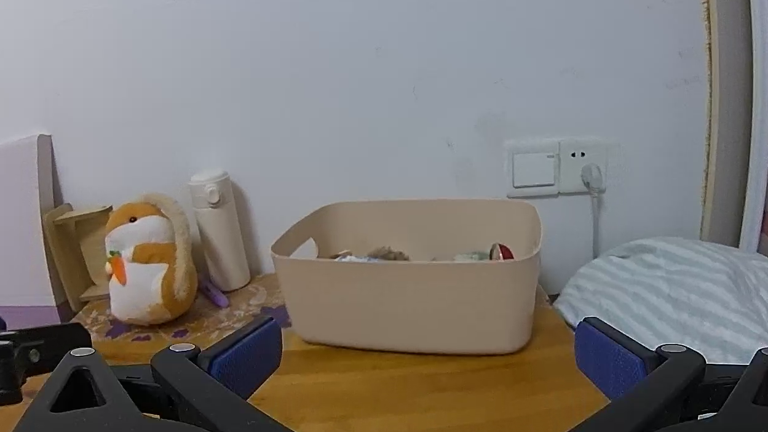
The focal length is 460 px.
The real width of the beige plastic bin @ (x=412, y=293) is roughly 270 mm.
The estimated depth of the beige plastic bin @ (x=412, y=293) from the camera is 441 mm.
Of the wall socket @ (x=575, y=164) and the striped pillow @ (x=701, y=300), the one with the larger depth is the wall socket.
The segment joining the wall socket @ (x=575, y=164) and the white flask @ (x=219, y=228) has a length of 551 mm.
